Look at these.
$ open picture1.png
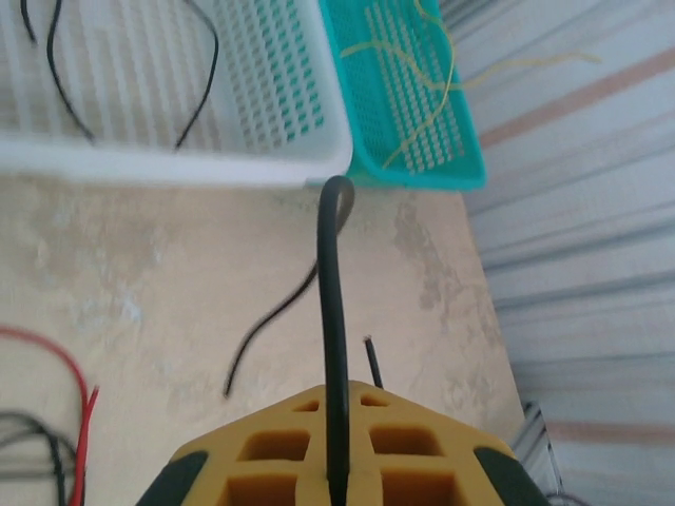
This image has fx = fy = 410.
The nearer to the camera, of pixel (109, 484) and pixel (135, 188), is pixel (109, 484).
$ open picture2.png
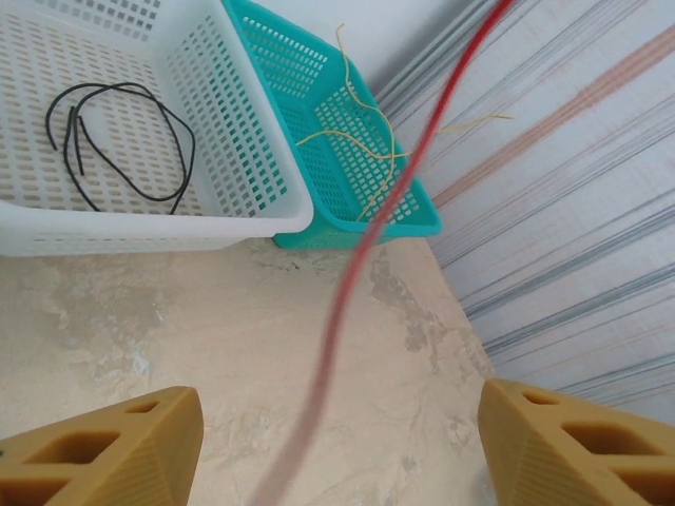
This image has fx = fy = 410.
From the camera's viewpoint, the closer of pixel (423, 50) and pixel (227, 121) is pixel (227, 121).
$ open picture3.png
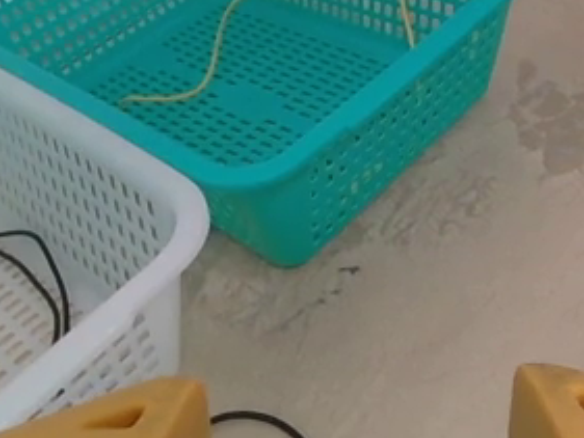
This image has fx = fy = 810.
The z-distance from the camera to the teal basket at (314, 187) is 40.2 centimetres.
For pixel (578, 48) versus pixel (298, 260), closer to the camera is pixel (298, 260).
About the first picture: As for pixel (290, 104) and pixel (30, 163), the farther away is pixel (290, 104).
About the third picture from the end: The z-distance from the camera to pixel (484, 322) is 64.5 centimetres.
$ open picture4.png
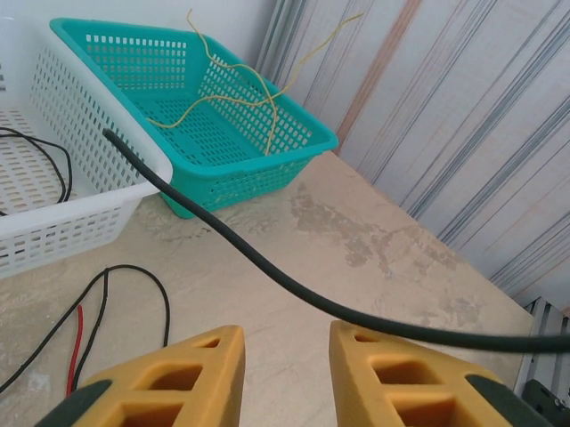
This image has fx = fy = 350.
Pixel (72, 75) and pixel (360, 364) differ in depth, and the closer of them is pixel (360, 364).
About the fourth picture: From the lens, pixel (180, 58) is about 60.7 centimetres away.
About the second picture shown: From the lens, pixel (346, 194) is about 65.0 centimetres away.
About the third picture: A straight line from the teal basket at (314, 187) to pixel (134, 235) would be 9.1 centimetres long.
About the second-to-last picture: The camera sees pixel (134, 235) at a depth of 40.6 centimetres.
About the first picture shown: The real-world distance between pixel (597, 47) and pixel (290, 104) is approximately 55.4 centimetres.
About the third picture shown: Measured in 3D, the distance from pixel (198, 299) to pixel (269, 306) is 4.1 centimetres.
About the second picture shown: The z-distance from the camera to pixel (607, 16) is 65.0 centimetres.
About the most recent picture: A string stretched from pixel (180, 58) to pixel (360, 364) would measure 64.6 centimetres.
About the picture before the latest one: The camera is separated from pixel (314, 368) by 40.9 centimetres.
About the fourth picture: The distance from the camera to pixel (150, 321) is 31.5 centimetres.
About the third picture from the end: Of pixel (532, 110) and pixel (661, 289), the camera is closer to pixel (661, 289).
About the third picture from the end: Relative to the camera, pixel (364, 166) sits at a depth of 64.8 centimetres.
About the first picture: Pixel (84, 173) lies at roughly 17.4 centimetres from the camera.
